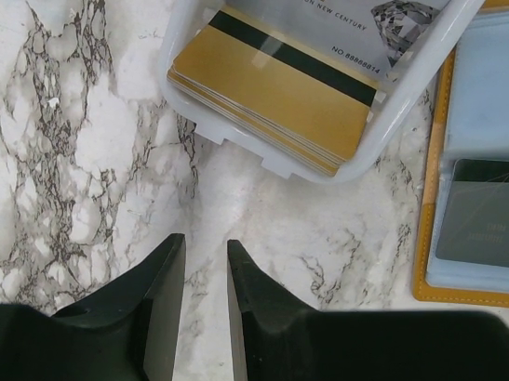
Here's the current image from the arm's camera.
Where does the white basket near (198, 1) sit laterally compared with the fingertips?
Left: 0.2 cm
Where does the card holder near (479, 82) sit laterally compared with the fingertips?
Right: 12.0 cm
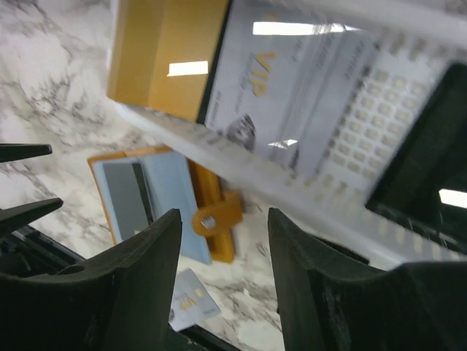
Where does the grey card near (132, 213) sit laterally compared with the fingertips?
Left: 9.4 cm
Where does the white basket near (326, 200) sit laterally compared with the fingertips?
Right: 5.9 cm
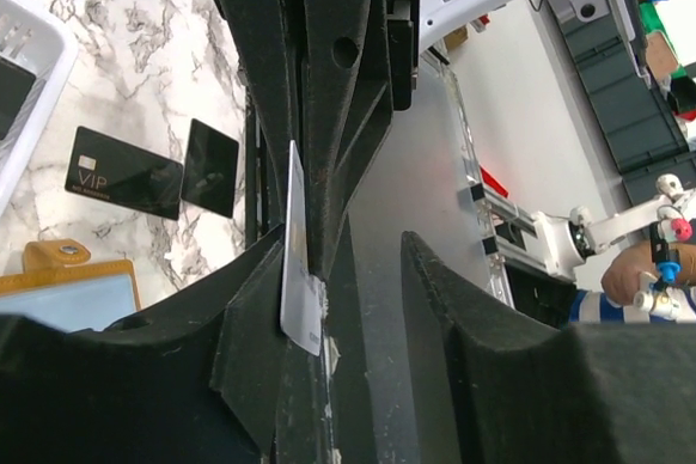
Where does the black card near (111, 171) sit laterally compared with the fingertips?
Left: 18.1 cm
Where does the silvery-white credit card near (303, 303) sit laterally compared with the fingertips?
Left: 1.4 cm
